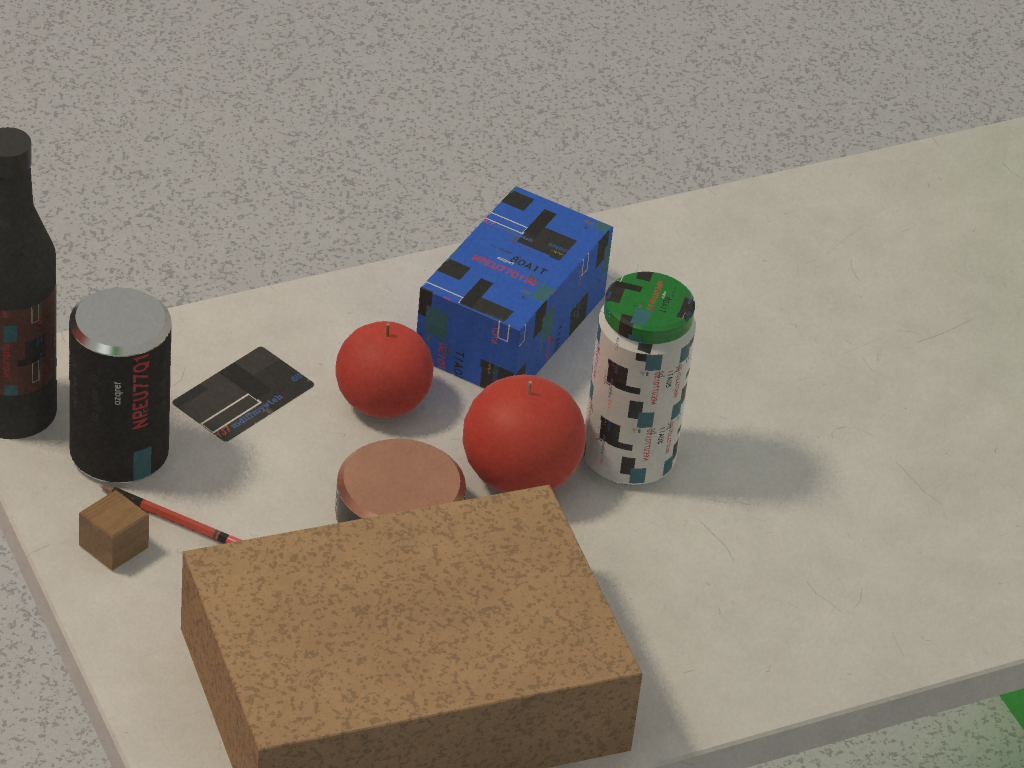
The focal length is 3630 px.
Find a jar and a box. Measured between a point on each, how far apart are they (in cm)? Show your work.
Jar: pixel (639, 378), depth ≈ 237.6 cm
Box: pixel (412, 642), depth ≈ 222.6 cm
Gap in the image plane ≈ 21.7 cm
Depth gap = 237.6 − 222.6 = 15.0 cm
Distance = √(gap in the image plane² + depth gap²) = √(21.7² + 15.0²) = 26.4 cm
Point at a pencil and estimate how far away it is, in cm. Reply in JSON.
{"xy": [175, 517], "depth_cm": 238.2}
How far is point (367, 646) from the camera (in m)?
2.22
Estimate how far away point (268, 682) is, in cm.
219.2
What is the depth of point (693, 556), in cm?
240.3
